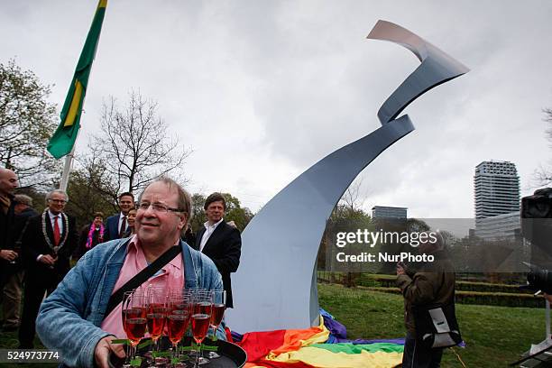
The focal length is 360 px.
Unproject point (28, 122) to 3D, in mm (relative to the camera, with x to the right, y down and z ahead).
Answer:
(-12683, -3165, 18297)

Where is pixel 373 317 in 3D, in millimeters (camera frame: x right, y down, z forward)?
(2414, 3282, 8812)

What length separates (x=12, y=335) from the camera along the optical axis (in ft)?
16.4

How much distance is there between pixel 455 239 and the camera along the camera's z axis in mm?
6930

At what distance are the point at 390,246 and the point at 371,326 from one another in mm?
2583

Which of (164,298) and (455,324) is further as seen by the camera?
(455,324)

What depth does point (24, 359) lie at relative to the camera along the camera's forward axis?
2.81 metres

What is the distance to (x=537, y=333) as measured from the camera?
828 cm

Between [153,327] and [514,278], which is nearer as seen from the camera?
[153,327]

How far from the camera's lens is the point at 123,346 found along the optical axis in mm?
1282

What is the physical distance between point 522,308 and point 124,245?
53.7 ft

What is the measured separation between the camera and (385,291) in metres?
15.8

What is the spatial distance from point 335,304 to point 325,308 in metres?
0.84

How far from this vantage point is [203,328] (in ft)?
4.29

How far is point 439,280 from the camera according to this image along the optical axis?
10.6ft

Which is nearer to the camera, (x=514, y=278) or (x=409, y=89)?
(x=409, y=89)

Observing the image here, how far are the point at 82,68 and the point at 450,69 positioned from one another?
7578 millimetres

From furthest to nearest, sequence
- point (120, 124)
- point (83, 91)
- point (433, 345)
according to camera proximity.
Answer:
1. point (120, 124)
2. point (83, 91)
3. point (433, 345)

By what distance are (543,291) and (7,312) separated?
6.90m

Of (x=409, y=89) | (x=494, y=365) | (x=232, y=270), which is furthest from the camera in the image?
(x=409, y=89)

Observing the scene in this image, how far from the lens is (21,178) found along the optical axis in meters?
18.9

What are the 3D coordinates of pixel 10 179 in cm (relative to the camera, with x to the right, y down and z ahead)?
(-305, -6, 410)

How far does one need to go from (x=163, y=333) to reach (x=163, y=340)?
11 centimetres
